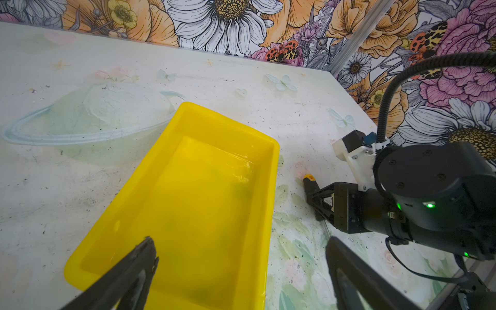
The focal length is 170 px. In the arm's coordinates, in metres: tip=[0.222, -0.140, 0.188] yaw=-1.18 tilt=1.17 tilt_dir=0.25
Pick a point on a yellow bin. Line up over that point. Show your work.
Yellow bin: pixel (195, 198)
Where the gripper would land: (198, 280)
Error right in the picture ≈ -0.019 m
Error up in the picture ≈ 0.100 m
Picture right, in the arm's axes = (cos(yaw), sin(yaw)) = (cos(-1.18), sin(-1.18)) = (0.381, -0.925)
Picture up, in the arm's axes = (-sin(yaw), cos(yaw)) = (0.925, 0.381)
Move = error right × picture right + error up × picture up = -0.019 × (0.381, -0.925) + 0.100 × (0.925, 0.381) = (0.085, 0.056) m
Target = tip + move = (0.222, -0.140) + (0.085, 0.056) = (0.307, -0.084) m
Distance to move = √(0.085² + 0.056²) = 0.102 m
Lined up before the move (within 0.02 m)? 0.102 ≥ 0.02, so no
